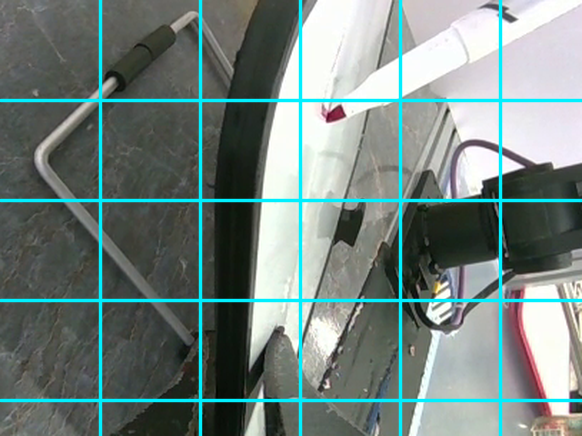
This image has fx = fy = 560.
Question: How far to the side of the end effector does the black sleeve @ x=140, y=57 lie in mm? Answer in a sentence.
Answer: My estimate is 46 millimetres to the left.

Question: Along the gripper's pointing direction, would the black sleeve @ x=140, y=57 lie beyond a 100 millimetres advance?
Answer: yes

